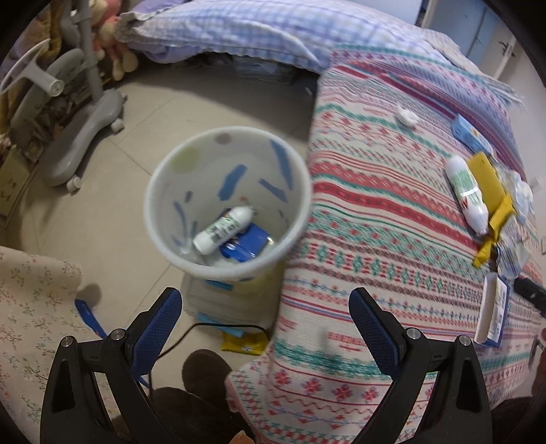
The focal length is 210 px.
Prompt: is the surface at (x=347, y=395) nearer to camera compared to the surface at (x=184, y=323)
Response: yes

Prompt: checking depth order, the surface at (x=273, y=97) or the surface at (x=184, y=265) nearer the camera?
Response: The surface at (x=184, y=265) is closer.

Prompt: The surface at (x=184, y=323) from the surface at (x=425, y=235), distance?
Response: That's roughly 47.2 centimeters.

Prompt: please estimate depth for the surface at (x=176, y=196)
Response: About 25.4 centimeters from the camera.

